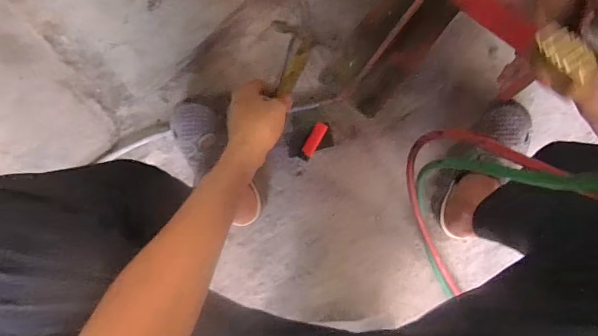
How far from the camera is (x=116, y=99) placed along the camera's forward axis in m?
0.81

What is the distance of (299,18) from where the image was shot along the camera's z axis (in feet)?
2.46

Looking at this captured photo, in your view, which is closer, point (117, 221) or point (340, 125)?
point (117, 221)

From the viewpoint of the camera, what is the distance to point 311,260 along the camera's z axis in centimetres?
76.7

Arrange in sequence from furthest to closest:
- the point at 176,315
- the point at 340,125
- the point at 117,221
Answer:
the point at 340,125 > the point at 117,221 > the point at 176,315

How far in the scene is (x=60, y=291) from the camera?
0.35 m

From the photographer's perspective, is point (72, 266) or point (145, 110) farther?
point (145, 110)

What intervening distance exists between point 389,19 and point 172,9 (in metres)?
0.42

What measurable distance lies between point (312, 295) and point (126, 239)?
0.43 m

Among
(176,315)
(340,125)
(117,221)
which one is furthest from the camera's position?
(340,125)

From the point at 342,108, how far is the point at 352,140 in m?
0.07

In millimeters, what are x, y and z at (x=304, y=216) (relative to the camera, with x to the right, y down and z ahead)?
(12, 92, 766)

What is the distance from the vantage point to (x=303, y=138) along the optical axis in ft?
2.47

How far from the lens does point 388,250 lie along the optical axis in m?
0.75

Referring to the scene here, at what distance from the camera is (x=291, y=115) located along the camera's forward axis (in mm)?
746

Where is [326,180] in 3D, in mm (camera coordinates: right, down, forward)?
(54, 24, 763)

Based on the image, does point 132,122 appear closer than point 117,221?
No

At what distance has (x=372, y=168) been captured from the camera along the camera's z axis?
0.75 metres

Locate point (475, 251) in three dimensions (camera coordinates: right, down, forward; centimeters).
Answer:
(33.1, 15.4, 73.3)

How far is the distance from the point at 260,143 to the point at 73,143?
0.54 m

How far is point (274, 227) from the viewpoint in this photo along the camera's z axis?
30.18 inches

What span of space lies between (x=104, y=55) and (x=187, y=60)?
6.17 inches

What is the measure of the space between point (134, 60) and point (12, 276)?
533 millimetres
